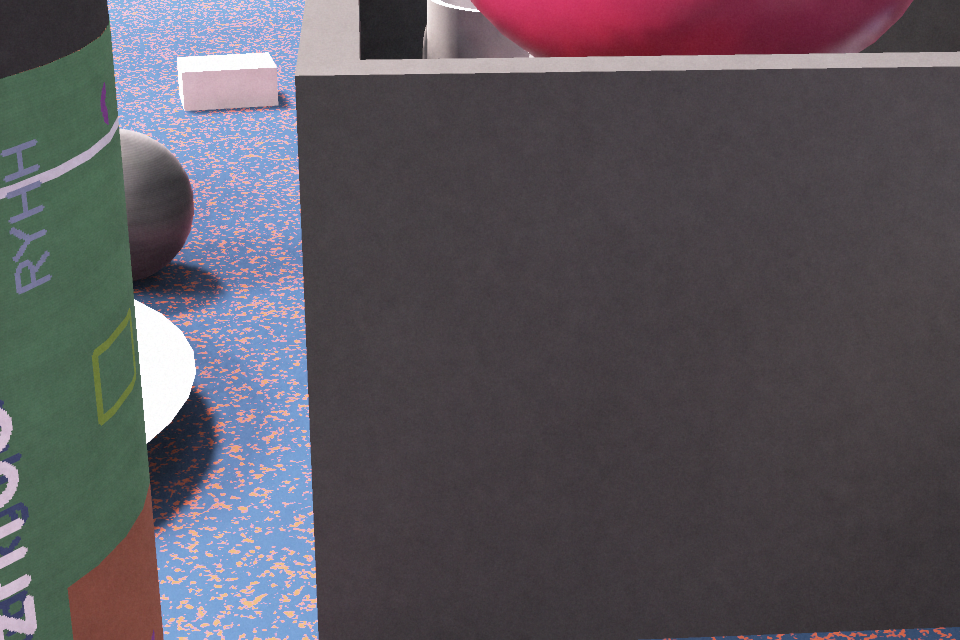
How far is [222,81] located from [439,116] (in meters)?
0.447

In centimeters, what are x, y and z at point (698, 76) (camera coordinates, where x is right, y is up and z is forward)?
(3.9, 4.3, 28.1)

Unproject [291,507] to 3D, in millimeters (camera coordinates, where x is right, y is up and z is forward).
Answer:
(-45, -45, 377)

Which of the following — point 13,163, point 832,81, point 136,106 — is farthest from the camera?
point 136,106

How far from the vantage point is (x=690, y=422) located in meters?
0.308

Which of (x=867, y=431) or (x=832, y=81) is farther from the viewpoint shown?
(x=867, y=431)

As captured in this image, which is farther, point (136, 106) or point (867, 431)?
point (136, 106)

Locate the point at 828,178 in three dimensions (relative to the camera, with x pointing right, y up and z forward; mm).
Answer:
(64, 26, 291)

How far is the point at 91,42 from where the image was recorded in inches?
6.49

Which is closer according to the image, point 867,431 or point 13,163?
point 13,163

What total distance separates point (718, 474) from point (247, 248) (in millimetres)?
269

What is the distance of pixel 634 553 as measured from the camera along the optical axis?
1.045 ft

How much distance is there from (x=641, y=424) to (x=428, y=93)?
3.08 inches

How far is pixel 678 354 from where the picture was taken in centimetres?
30.2

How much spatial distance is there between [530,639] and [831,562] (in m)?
0.064

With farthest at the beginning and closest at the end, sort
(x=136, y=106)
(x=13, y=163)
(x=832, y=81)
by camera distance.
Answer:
(x=136, y=106), (x=832, y=81), (x=13, y=163)

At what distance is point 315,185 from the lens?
284 mm

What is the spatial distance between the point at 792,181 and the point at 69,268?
0.162 metres

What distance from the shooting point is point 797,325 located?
0.302 metres

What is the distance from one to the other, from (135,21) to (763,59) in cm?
65.7

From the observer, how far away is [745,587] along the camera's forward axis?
32.4 centimetres

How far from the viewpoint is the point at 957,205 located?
29.5cm

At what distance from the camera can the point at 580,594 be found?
32.1 cm
